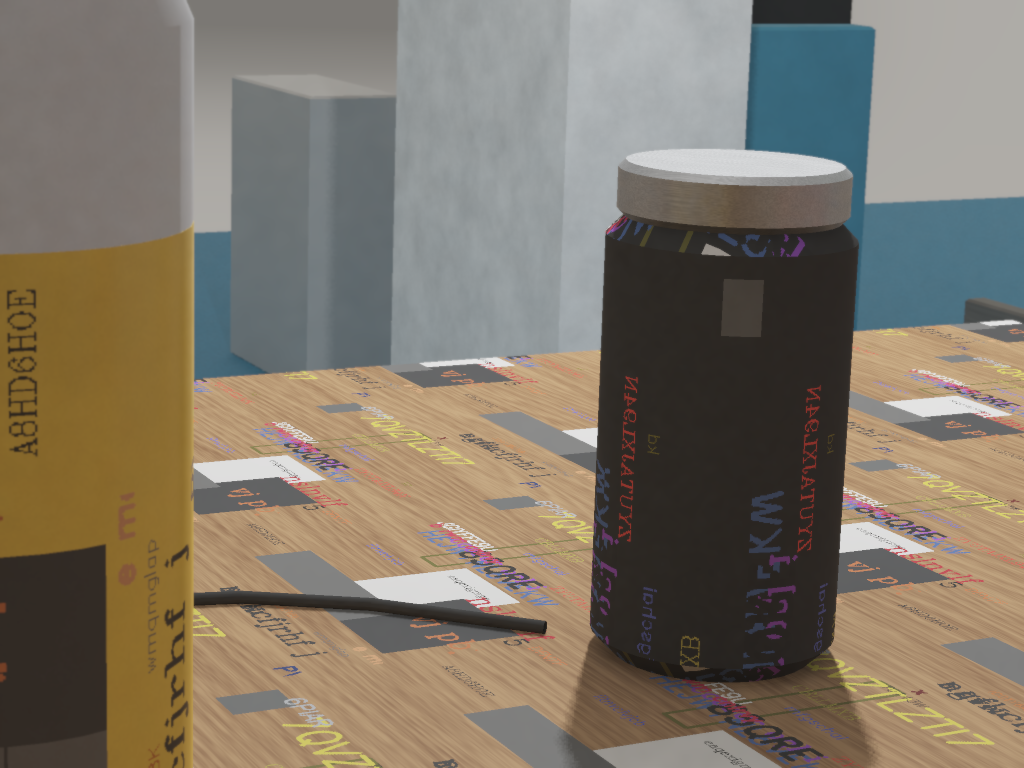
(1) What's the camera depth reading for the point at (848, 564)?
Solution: ~75.7 centimetres
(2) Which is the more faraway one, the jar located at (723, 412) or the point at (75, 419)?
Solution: the jar located at (723, 412)
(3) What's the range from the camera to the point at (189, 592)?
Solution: ~43.6 centimetres
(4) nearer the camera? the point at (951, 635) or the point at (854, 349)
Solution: the point at (951, 635)
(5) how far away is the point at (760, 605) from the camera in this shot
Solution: ~63.4 centimetres
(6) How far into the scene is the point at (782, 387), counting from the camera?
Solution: ~62.2 centimetres
